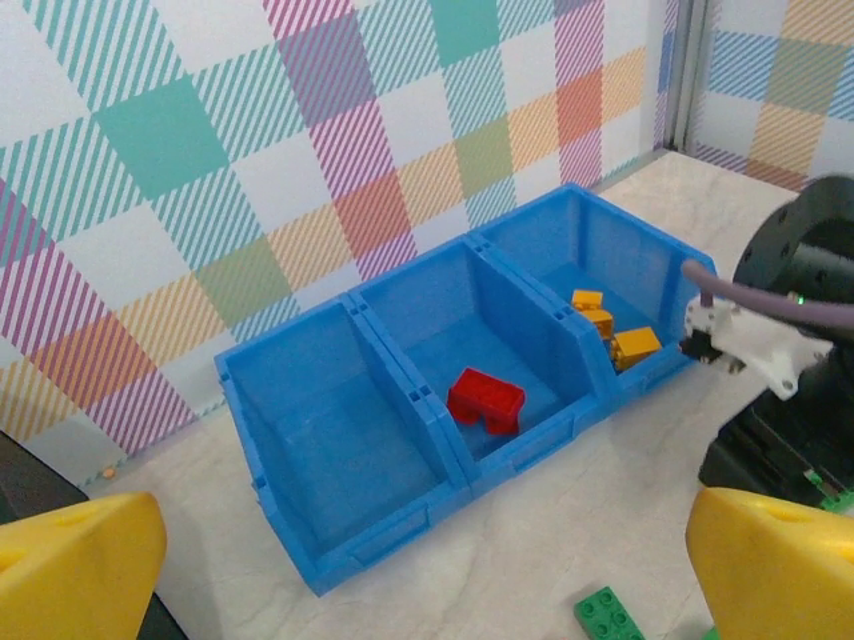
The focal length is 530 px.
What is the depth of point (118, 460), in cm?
61.7
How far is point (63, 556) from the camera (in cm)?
6.9
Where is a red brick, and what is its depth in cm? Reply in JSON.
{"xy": [483, 398], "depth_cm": 50.4}
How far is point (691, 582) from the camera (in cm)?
40.5
